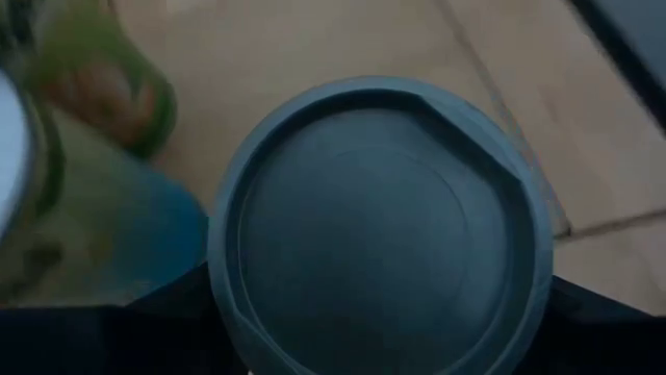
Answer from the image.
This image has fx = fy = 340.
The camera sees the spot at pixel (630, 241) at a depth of 19.2 centimeters.
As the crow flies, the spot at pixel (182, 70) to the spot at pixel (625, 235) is 27.2 centimeters.
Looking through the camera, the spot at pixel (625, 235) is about 19.3 centimeters away.
